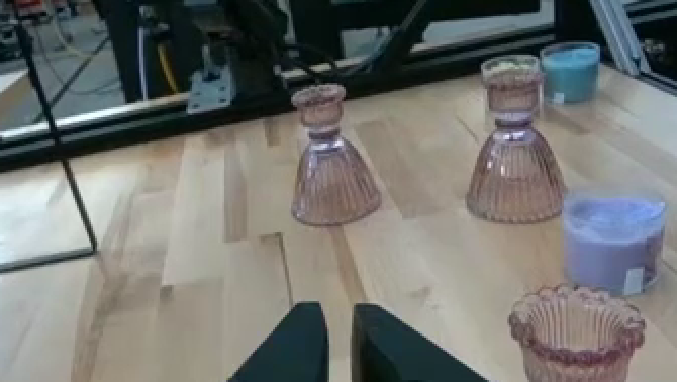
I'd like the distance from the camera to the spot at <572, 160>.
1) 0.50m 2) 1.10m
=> 1
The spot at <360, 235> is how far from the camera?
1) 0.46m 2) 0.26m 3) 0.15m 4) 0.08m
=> 1
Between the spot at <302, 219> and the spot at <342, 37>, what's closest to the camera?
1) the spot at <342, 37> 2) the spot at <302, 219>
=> 2
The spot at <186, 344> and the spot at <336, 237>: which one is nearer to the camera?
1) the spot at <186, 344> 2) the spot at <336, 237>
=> 1
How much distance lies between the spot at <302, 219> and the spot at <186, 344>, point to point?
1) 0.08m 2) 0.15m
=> 2
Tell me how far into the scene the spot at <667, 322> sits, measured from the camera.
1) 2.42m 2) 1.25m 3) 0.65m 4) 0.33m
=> 4
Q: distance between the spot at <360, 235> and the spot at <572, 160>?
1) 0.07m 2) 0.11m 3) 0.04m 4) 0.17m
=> 4
